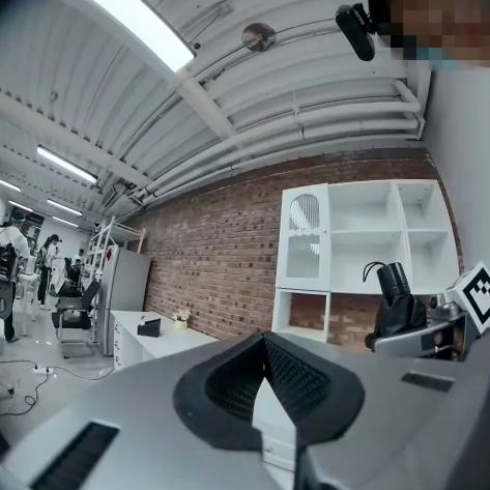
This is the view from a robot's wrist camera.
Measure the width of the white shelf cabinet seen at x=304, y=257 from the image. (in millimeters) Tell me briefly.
roughly 284 millimeters
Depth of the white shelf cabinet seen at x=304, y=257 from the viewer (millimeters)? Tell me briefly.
837 millimeters or so.
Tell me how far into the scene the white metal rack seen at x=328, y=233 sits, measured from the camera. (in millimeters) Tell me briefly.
Roughly 799 millimeters from the viewpoint.
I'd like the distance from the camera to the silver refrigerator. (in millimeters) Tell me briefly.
Around 1679 millimeters.
